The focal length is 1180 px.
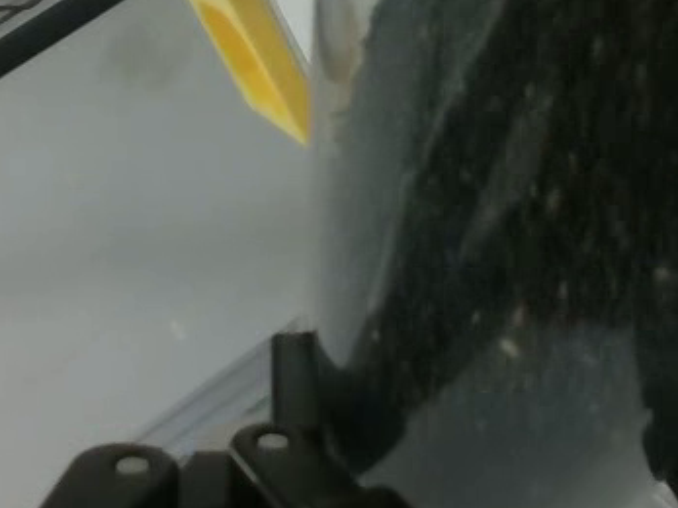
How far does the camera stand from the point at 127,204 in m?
1.335

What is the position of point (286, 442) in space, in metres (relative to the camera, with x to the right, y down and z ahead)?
(-0.006, 0.022, 0.139)

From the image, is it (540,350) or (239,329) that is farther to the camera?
(239,329)

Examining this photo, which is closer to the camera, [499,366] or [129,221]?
[499,366]

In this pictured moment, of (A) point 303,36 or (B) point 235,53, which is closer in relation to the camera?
(A) point 303,36

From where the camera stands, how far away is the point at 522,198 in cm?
13.1

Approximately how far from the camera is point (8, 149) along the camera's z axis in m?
1.518

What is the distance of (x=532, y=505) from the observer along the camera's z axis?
0.164m

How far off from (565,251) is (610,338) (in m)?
0.015

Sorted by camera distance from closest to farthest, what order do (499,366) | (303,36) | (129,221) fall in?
1. (499,366)
2. (303,36)
3. (129,221)

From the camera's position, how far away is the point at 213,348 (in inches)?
43.95

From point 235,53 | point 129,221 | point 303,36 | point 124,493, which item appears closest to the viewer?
point 124,493

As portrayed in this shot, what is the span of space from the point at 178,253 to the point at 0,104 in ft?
1.711

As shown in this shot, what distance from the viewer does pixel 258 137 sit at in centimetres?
133.9

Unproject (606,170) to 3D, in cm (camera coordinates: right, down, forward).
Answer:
(2.8, -0.9, 12.7)

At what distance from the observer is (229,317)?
114.0 centimetres

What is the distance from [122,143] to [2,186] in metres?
0.162

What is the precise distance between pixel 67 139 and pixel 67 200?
0.134 m

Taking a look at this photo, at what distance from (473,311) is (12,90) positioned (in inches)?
62.32

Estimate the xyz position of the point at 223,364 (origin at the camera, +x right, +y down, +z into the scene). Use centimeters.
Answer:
(-10.6, 10.2, 109.4)

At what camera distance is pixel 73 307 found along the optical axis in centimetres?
123.3

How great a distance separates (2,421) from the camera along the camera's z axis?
1143 mm
